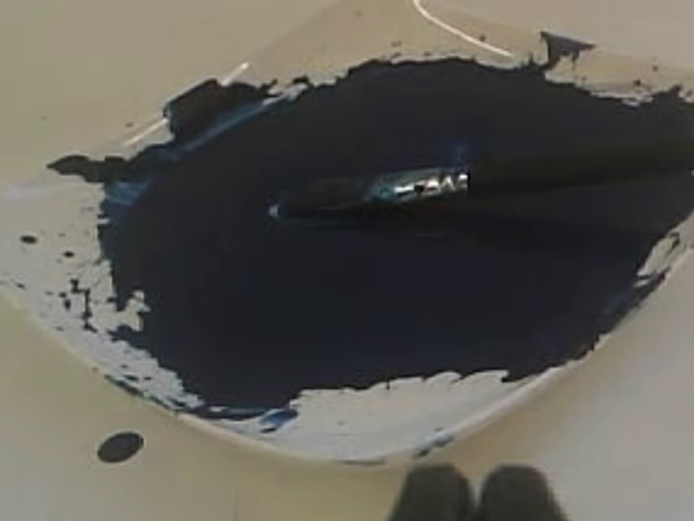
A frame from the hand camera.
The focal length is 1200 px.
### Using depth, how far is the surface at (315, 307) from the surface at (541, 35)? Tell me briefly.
Just about 17.1 centimeters.

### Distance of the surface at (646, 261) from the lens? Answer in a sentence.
I'd estimate 38.3 centimeters.

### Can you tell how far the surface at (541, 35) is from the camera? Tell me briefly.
Roughly 49.8 centimeters from the viewpoint.

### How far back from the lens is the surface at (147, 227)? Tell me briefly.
Approximately 46.6 centimeters.

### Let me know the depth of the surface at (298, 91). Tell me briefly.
52.7 centimeters.

